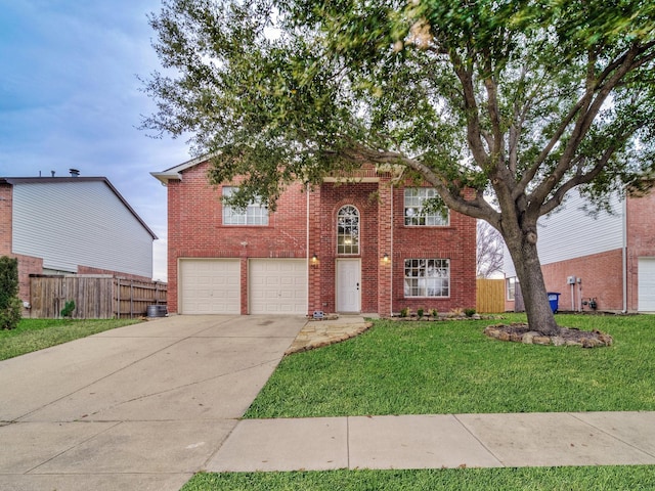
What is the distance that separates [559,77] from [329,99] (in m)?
4.99

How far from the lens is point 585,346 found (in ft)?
23.1

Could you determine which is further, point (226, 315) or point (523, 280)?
point (226, 315)

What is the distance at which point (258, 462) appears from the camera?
300cm

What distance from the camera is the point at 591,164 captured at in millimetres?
9344

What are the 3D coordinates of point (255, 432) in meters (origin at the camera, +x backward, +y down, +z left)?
(-3.64, 1.89, 0.73)

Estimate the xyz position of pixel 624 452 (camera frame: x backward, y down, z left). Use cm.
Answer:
(-312, 180, -258)

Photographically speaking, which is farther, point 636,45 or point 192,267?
point 192,267

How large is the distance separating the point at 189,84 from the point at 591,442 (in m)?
8.82

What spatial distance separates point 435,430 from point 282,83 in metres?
5.23

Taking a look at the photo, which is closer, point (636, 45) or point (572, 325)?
point (636, 45)

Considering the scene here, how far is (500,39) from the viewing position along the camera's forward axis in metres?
4.63

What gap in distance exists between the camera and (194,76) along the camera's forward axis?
780 centimetres

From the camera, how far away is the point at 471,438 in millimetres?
3416

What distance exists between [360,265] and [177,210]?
6.94m

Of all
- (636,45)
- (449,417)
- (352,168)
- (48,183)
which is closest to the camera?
(449,417)

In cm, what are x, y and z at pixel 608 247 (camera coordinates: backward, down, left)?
(-1521, 6, -1188)

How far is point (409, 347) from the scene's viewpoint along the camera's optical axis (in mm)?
7148

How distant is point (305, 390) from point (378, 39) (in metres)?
4.69

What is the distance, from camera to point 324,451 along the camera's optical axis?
3172 millimetres

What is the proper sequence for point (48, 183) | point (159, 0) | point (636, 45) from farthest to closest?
point (48, 183) > point (159, 0) > point (636, 45)

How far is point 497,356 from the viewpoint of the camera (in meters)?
6.36

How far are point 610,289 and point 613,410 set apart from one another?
45.3 ft
